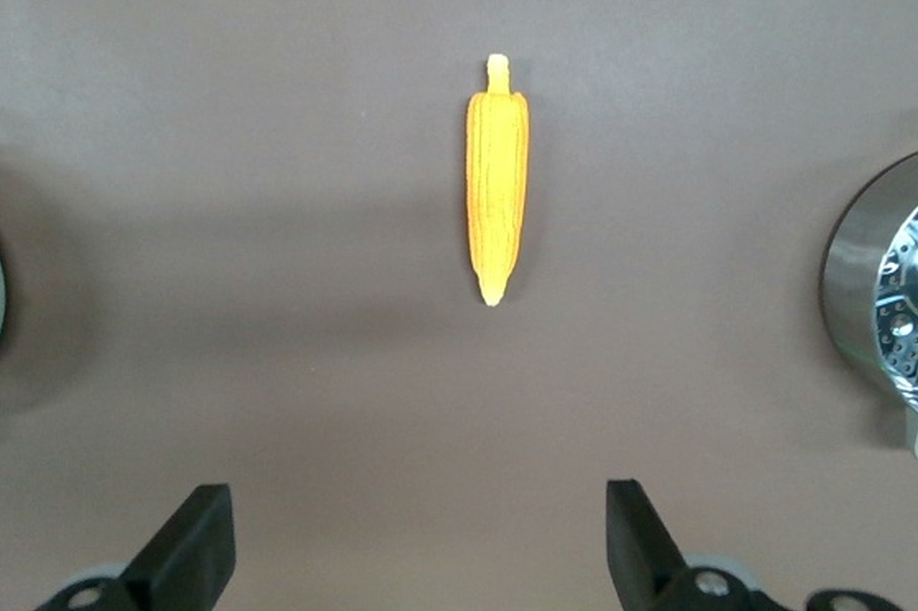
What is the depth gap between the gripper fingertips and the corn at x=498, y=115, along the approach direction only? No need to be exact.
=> About 0.36 m, forward only.
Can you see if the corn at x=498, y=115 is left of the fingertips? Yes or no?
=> no
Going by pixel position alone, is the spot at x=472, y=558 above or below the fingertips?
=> In the photo, the spot at x=472, y=558 is below the fingertips.
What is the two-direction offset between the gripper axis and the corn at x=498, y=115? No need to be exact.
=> Move 0.04 m to the right and 0.13 m up.
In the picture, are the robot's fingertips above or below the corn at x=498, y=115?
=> In the picture, the robot's fingertips are below the corn at x=498, y=115.
